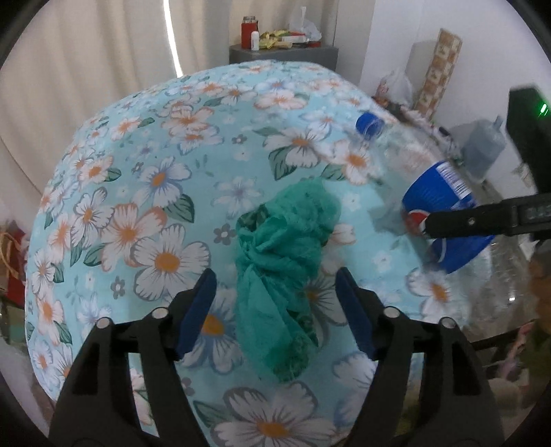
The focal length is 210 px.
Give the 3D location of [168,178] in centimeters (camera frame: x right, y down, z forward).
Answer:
(-11.0, -4.2, 19.4)

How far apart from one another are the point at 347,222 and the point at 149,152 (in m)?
0.232

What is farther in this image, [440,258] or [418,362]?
[440,258]

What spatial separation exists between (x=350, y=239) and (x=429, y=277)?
0.283 ft

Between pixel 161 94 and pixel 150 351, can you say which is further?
pixel 161 94

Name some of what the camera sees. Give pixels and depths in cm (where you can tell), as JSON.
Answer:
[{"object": "grey nightstand", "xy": [282, 52], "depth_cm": 76.9}, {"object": "crumpled green rag", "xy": [282, 261], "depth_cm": 11.4}, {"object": "floral bedspread", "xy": [155, 206], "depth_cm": 17.6}, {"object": "water jug", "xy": [482, 151]}]

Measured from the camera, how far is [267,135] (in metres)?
0.231

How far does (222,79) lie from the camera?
32.6 centimetres

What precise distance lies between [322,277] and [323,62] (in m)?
1.241

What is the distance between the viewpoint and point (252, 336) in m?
0.095

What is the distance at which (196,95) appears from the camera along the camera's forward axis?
11.47 inches

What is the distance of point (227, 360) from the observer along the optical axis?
115mm

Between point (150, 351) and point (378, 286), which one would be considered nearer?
point (150, 351)

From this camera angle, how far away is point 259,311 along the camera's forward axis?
0.098 m

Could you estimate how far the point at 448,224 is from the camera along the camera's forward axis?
106 mm

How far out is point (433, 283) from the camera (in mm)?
145

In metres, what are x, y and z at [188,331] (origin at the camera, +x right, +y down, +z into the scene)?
(-0.036, 0.046, 0.072)

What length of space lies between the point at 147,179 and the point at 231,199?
101 millimetres
